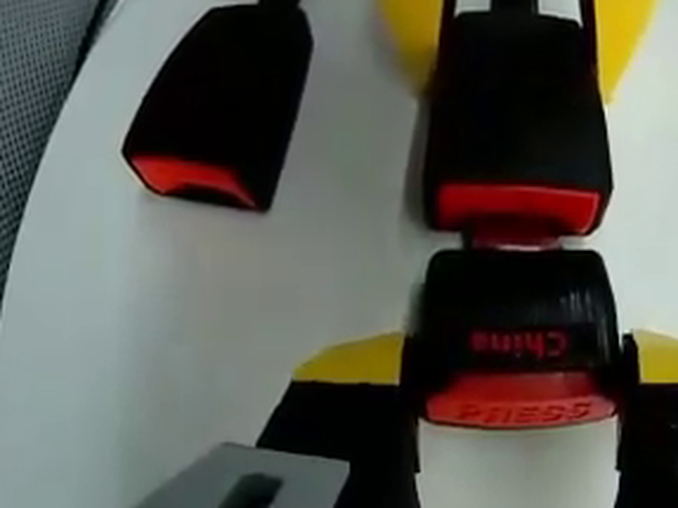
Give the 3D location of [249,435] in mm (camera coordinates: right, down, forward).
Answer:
(-31, 57, 150)

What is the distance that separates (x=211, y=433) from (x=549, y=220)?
0.124 m

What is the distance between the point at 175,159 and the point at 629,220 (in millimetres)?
147

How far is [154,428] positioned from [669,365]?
0.153 metres

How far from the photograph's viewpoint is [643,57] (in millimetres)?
158

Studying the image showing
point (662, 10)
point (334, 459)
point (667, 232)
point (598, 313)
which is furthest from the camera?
point (662, 10)

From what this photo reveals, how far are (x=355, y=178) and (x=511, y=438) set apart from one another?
97mm

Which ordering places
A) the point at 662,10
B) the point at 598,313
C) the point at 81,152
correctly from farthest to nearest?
the point at 81,152
the point at 662,10
the point at 598,313

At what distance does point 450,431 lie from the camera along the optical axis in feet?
0.450

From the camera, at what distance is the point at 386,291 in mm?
154

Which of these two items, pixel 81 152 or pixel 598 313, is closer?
pixel 598 313

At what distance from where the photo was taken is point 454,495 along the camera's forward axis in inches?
5.17

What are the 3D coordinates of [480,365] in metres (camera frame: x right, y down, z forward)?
(0.032, 0.027, 0.116)

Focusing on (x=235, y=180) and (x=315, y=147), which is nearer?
(x=235, y=180)

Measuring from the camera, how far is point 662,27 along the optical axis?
0.526 ft

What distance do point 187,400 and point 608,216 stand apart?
5.94 inches

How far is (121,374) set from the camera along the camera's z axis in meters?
0.166

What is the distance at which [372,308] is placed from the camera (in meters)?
0.154

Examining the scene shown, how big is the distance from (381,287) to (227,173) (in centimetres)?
5.8

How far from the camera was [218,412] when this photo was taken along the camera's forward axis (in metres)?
0.155

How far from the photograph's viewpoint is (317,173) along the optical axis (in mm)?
173

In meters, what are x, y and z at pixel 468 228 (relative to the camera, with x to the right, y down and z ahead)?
(0.037, -0.007, 0.140)
